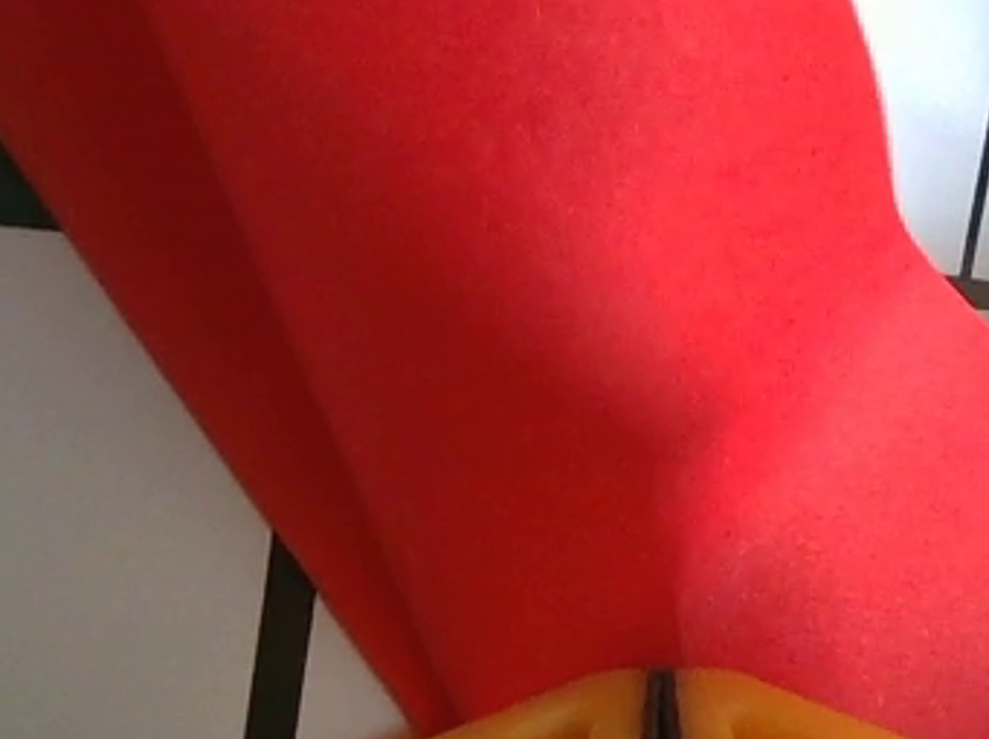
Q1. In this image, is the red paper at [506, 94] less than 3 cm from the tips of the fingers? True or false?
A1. false

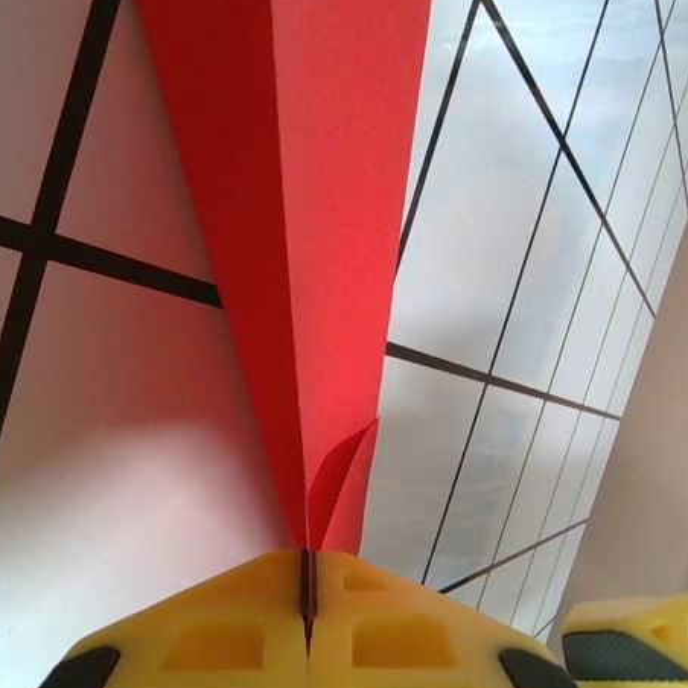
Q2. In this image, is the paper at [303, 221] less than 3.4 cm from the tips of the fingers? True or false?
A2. false

